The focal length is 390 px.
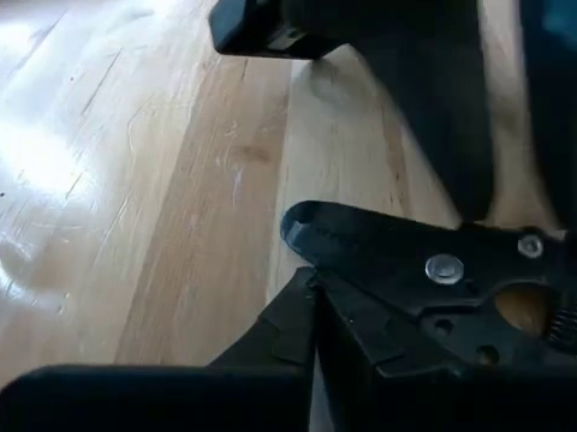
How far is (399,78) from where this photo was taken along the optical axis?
0.330ft

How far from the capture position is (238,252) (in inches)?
6.14

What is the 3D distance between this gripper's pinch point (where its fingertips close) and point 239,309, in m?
0.045

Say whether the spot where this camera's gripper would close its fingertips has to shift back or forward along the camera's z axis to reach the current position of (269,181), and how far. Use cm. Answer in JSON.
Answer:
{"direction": "forward", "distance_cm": 6.2}

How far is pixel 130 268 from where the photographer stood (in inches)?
6.42

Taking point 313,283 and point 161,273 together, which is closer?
point 313,283

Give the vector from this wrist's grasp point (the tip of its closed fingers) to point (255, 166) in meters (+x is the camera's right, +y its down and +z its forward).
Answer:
(-0.024, -0.043, 0.069)

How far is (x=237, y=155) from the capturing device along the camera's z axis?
0.185m

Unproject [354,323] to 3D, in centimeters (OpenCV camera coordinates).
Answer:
(1.2, 2.0, 7.3)

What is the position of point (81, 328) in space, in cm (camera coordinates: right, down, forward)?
(-8.3, 4.5, 15.3)

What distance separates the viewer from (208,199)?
17.4cm

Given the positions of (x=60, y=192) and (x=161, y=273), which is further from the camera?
(x=60, y=192)

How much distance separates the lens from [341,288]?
0.090 m

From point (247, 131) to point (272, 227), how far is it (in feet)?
0.195

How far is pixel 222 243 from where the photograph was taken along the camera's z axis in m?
0.160

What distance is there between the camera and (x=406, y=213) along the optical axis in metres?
0.145

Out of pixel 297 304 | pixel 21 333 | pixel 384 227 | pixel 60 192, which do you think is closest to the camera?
pixel 297 304

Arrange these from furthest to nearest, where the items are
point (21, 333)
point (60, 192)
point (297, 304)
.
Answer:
1. point (60, 192)
2. point (21, 333)
3. point (297, 304)

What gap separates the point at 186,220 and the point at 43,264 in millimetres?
70

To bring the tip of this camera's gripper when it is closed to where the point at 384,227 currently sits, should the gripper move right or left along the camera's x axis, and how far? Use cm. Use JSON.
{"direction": "right", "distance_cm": 2.2}

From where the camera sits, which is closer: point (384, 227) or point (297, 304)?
point (297, 304)

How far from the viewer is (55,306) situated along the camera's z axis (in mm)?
161

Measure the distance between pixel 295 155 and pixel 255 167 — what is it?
0.019 meters

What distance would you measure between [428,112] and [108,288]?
5.43 inches

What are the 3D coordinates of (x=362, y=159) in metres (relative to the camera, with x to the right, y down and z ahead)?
(0.031, -0.024, 0.167)

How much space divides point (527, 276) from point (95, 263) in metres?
0.163

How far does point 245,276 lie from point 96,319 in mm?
63
